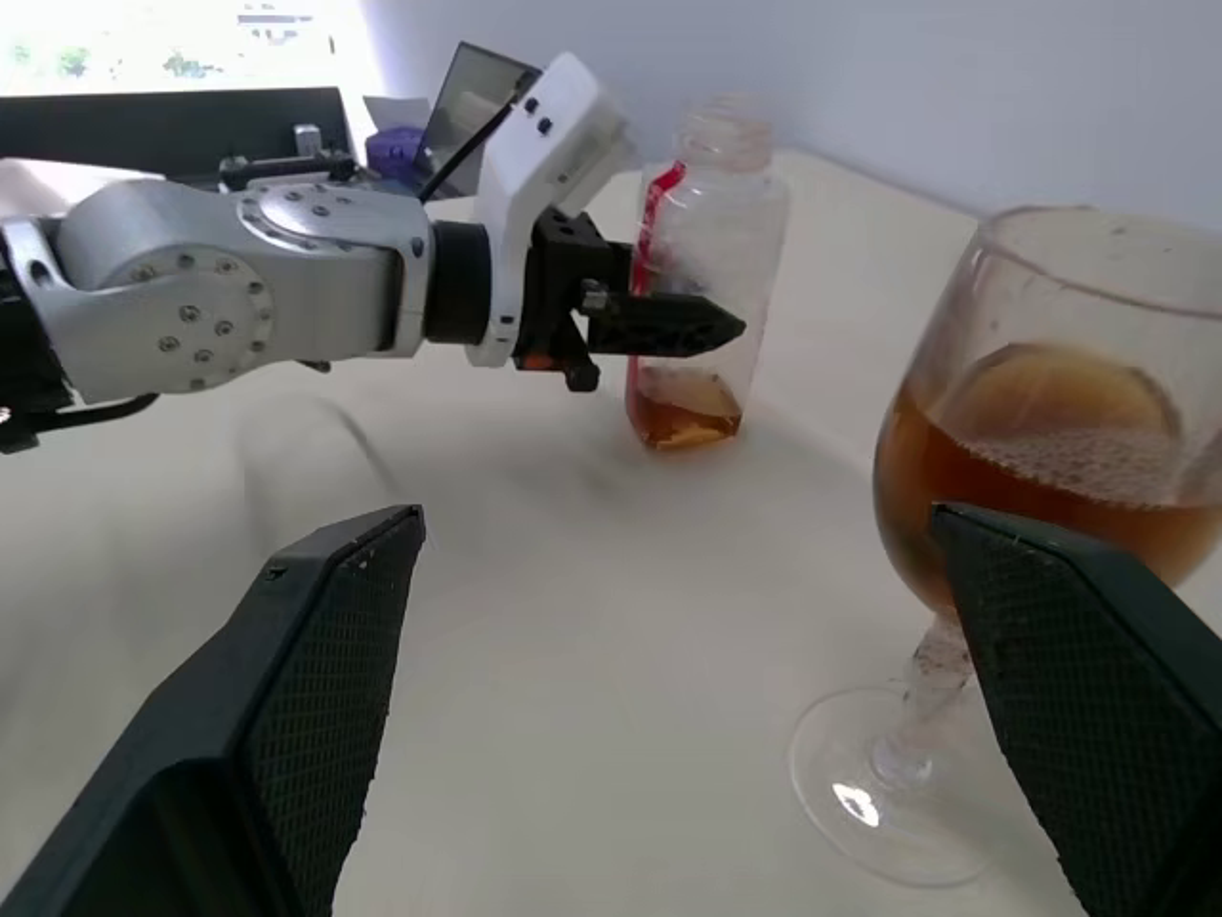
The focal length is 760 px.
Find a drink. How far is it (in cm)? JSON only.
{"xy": [1054, 434], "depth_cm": 14.4}
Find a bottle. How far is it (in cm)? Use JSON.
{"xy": [715, 218], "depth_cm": 30.3}
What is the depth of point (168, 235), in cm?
22.3
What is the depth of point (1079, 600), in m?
0.072
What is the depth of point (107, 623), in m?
0.295
